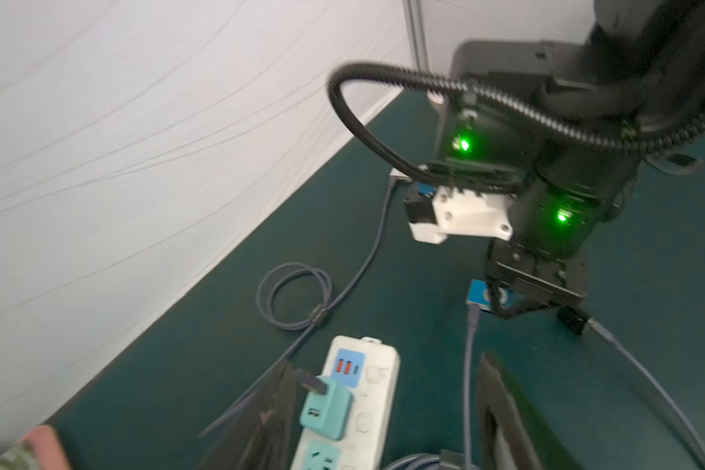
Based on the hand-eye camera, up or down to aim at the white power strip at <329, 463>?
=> Down.
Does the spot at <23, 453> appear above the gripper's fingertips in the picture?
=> No.
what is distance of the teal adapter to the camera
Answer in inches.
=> 10.8 in.
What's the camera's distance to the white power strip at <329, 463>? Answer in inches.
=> 11.3 in.
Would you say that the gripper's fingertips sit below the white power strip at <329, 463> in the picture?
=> No.
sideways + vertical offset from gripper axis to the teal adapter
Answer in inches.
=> Left by 1.6 in; down by 7.4 in.
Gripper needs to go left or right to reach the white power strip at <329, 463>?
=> Left.
